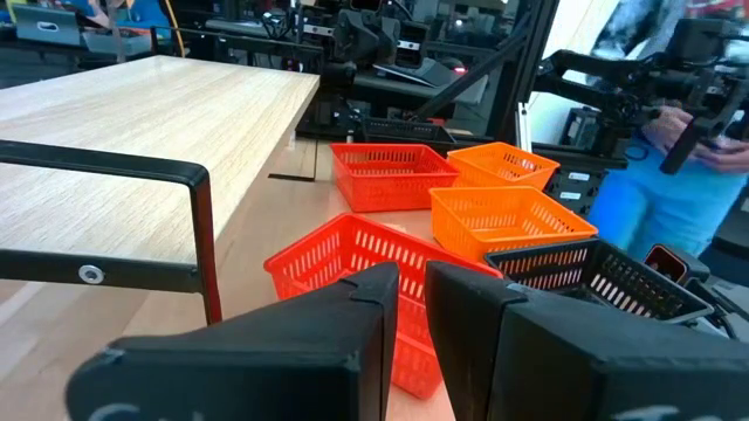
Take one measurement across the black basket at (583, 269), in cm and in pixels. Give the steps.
Real size ≈ 15.6 cm
Edges: (515, 250), (695, 296)
Apparent size = √((695 - 515)² + (296 - 250)²) = 186 px
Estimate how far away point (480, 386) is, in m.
0.070
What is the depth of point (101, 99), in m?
0.258
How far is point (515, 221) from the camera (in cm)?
51.2
